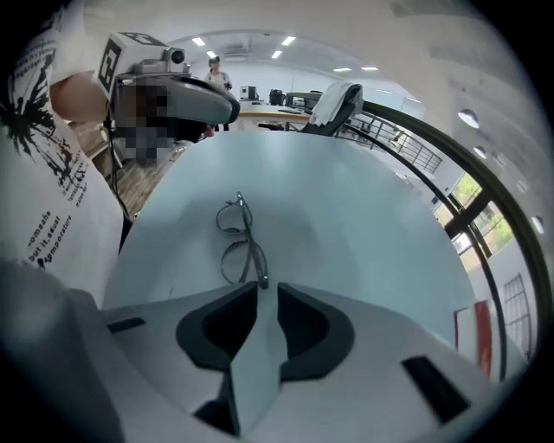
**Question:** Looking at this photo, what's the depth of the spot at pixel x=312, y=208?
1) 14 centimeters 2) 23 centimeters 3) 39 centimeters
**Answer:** 2) 23 centimeters

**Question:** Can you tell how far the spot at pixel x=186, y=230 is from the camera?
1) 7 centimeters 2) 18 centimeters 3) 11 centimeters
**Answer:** 2) 18 centimeters

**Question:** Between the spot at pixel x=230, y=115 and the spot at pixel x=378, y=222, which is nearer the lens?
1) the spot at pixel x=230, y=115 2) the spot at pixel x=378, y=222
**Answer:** 1) the spot at pixel x=230, y=115

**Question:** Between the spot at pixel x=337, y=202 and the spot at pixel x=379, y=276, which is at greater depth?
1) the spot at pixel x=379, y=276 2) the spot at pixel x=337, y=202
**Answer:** 2) the spot at pixel x=337, y=202

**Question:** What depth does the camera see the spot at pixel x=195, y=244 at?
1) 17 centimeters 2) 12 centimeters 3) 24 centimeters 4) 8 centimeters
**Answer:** 1) 17 centimeters

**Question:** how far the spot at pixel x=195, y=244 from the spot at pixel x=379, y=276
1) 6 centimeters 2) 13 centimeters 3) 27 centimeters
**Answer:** 3) 27 centimeters

